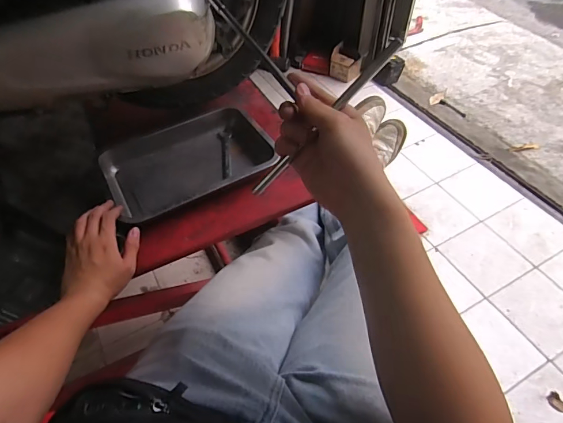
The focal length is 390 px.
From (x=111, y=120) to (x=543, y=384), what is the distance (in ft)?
3.854

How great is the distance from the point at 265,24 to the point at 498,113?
144.8 cm

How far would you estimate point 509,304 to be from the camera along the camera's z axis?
1128 mm

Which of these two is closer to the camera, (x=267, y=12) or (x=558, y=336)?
(x=267, y=12)

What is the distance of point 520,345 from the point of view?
3.453 feet

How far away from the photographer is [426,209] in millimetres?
1368

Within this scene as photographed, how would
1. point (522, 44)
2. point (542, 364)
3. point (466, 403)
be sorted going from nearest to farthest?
1. point (466, 403)
2. point (542, 364)
3. point (522, 44)

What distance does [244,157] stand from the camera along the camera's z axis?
0.761m

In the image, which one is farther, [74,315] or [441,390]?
[74,315]

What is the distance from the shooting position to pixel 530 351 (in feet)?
3.410

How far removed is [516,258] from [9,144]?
55.09 inches

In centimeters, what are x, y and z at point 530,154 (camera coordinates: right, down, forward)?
(100.4, -23.0, 163.1)

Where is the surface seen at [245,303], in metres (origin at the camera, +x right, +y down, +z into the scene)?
(-0.052, 0.129, 0.543)

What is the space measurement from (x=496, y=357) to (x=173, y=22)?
106.9 centimetres

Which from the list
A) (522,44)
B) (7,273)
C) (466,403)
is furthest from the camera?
(522,44)

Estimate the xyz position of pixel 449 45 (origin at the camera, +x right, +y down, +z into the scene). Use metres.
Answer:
(0.934, -0.926, 2.235)

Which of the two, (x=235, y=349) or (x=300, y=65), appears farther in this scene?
(x=300, y=65)

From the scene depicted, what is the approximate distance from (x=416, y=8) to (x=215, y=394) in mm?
2745

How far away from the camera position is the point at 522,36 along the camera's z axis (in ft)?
7.773

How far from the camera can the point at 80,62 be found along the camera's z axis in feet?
1.578

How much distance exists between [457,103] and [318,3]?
0.789m

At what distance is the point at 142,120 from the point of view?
2.544ft

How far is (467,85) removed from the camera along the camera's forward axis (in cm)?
194.9
